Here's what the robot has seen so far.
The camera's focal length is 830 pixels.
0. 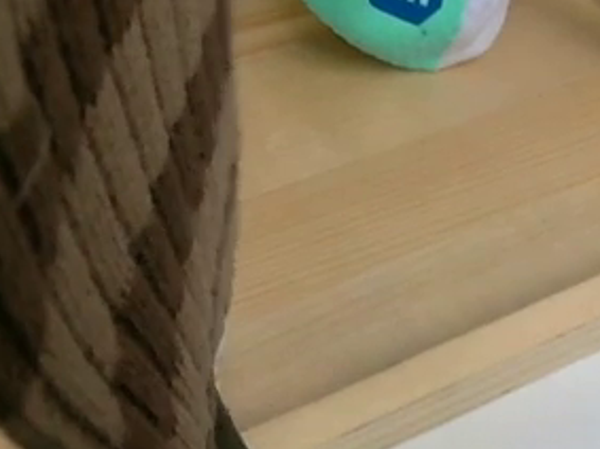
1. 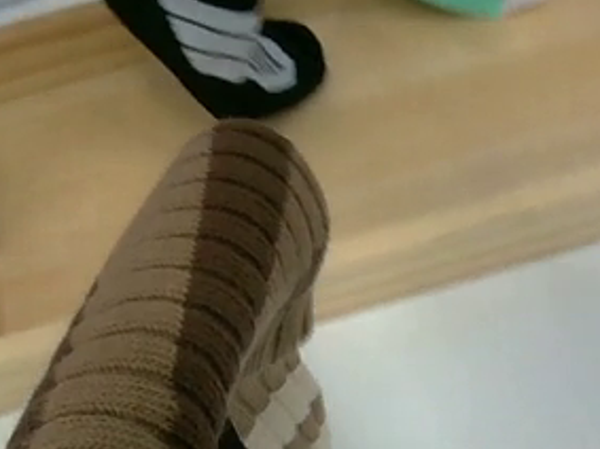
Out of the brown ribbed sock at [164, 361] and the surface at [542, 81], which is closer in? the brown ribbed sock at [164, 361]
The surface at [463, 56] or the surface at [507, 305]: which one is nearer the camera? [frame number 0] the surface at [507, 305]
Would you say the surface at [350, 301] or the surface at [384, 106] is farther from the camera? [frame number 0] the surface at [384, 106]
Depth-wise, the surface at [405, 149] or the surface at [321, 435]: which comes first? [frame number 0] the surface at [321, 435]
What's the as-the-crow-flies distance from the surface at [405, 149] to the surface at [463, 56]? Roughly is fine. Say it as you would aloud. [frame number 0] seven centimetres
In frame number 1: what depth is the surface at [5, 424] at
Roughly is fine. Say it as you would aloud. forty-one centimetres
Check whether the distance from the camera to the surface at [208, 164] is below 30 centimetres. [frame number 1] yes
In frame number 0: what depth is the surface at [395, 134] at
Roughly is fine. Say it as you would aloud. forty-four centimetres
